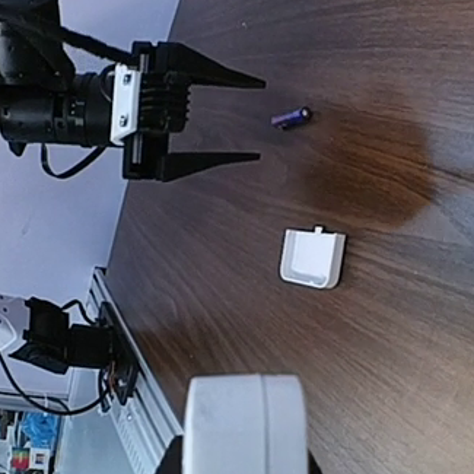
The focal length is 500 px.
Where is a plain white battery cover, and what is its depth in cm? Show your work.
Position in the image: (312, 253)
Endpoints: (308, 285), (317, 227)
Size in pixels = √((317 - 308)² + (285 - 227)²) = 59 px
Actual size ≈ 4.0 cm
Distance = focal length × actual size / size in pixels = 500 × 4.0 / 59 = 33.9 cm
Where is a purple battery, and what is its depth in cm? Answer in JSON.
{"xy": [302, 114], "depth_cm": 37.5}
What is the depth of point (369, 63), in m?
0.323
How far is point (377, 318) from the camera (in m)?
0.275
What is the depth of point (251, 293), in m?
0.401
